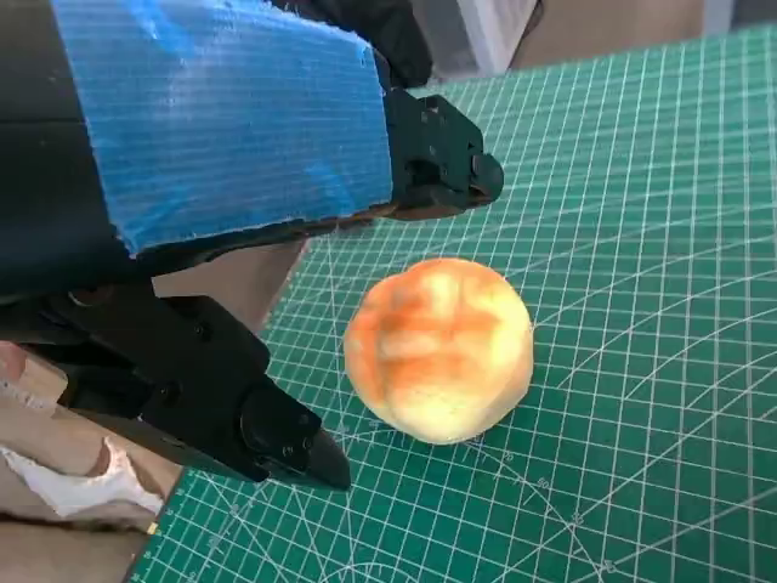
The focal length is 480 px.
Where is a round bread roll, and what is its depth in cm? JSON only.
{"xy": [440, 349], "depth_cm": 16.9}
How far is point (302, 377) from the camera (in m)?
0.247
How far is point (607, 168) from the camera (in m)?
0.246
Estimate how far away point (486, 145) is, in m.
0.298
